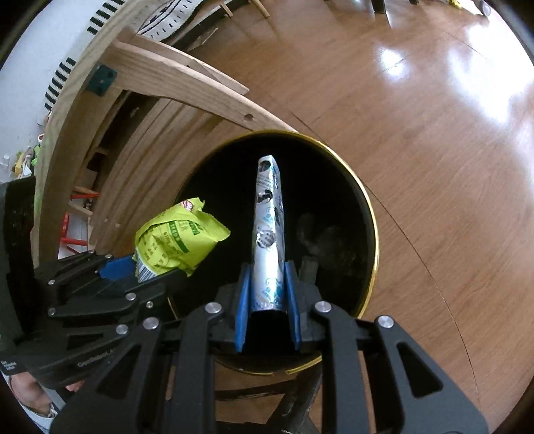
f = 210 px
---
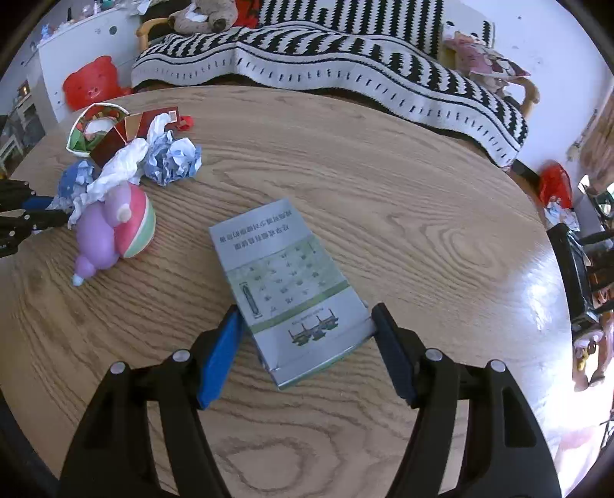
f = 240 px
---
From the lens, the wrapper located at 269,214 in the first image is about 122 mm away.
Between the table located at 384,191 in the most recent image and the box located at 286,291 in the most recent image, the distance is 132 mm.
